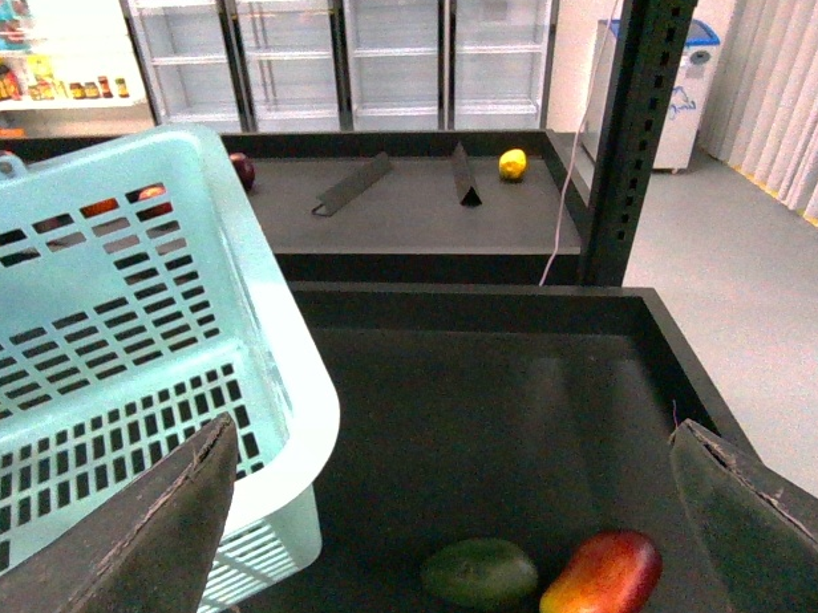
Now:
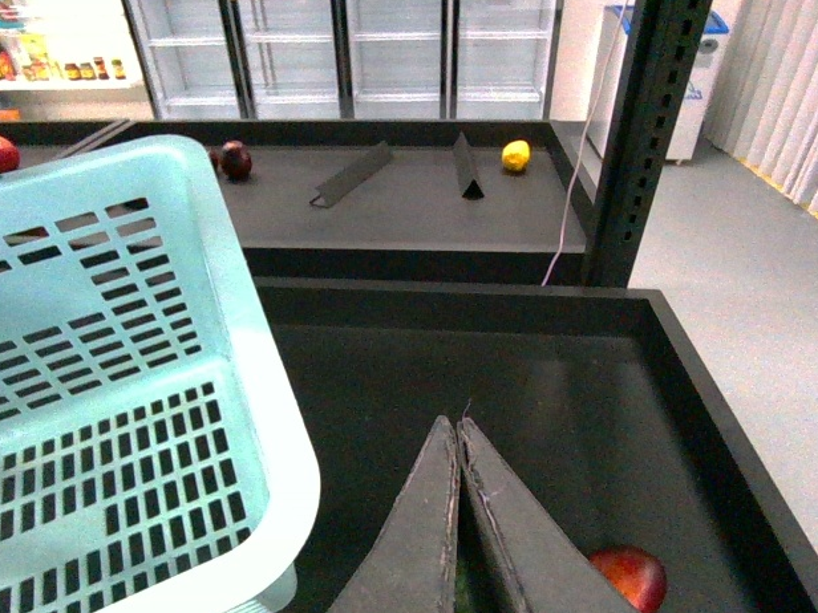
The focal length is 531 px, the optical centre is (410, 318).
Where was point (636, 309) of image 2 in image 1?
[631, 307]
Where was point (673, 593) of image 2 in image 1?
[670, 573]
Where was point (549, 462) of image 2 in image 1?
[548, 453]
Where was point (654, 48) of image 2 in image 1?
[640, 55]
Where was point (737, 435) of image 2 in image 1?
[729, 423]
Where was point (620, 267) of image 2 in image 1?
[614, 266]
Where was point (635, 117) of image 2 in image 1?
[624, 121]
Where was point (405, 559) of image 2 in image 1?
on the gripper
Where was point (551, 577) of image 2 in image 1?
on the gripper
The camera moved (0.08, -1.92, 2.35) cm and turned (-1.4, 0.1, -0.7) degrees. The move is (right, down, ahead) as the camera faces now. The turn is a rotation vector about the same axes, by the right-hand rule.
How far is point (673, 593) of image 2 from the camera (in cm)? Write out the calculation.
Match in image 1: (670, 573)
Lens distortion: small
With the camera's turn undone = (670, 573) rotated by (1.4, -0.1, 0.7) degrees = (663, 560)
Parallax in y = 560 - 593 = -33 px
Pixels from centre = 560 - 318 = 242 px
Depth = (focal length * move down - pixels from centre * move ahead) / parallax = (531 * (-1.92) - 242 * 2.35) / (-33) = (-1019.52 - 568.7) / (-33) = -1588.22 / (-33) = 48.1 cm
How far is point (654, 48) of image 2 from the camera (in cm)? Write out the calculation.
Match in image 1: (640, 55)
Lens distortion: small
With the camera's turn undone = (640, 55) rotated by (1.4, -0.1, 0.7) degrees = (645, 42)
Parallax in x = 645 - 654 = -9 px, too small to triangulate
Depth ≈ 60.0 cm
